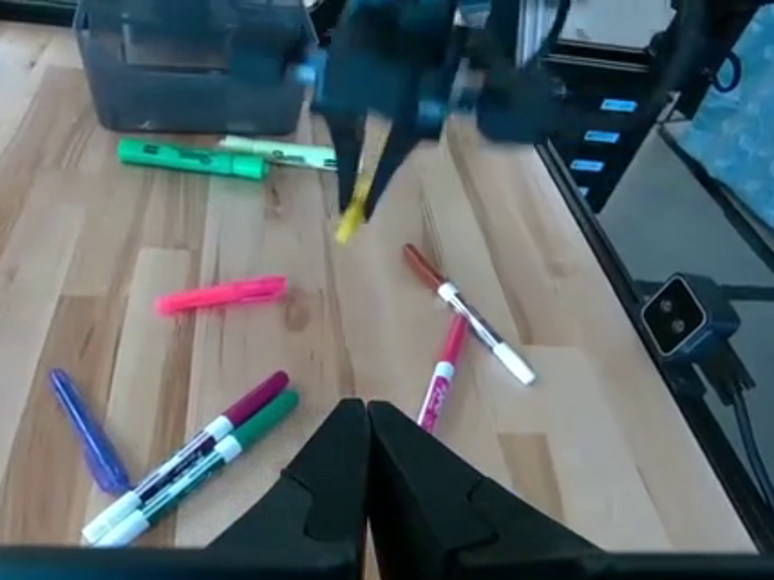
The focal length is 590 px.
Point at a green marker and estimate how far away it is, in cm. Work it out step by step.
Position in the image: (138, 152)
Opposite edges: (118, 149), (266, 168)
Size in the image = √((266 - 118)² + (168 - 149)²) = 149 px
True size ≈ 12.0 cm
Depth = focal length × true size / size in the image = 590 × 12.0 / 149 = 47.5 cm
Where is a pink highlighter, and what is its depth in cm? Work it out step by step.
Position in the image: (257, 290)
Opposite edges: (155, 304), (286, 285)
Size in the image = √((286 - 155)² + (304 - 285)²) = 132 px
True size ≈ 8.6 cm
Depth = focal length × true size / size in the image = 590 × 8.6 / 132 = 38.4 cm
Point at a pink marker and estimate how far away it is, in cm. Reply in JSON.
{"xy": [443, 371], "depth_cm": 36.2}
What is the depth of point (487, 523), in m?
0.063
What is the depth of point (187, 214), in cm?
44.5
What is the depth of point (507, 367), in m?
0.385
